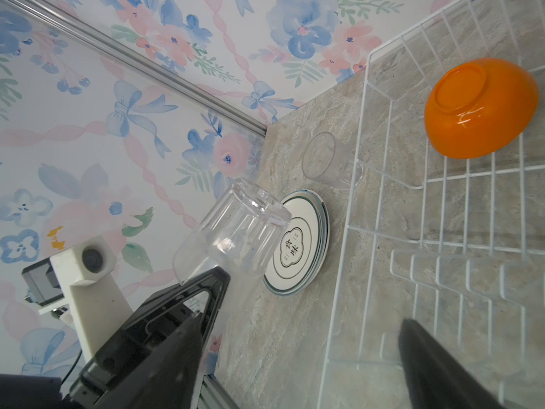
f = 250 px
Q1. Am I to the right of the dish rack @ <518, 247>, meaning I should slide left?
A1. no

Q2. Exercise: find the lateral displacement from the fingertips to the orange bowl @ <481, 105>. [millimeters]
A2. Looks like 196 mm to the right.

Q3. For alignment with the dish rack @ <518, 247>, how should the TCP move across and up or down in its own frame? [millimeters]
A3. The gripper should go 235 mm to the right and 82 mm down.

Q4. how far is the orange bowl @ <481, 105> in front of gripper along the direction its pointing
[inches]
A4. Close to 8.3 in.

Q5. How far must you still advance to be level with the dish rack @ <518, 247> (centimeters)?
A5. Around 14.7 cm to go.

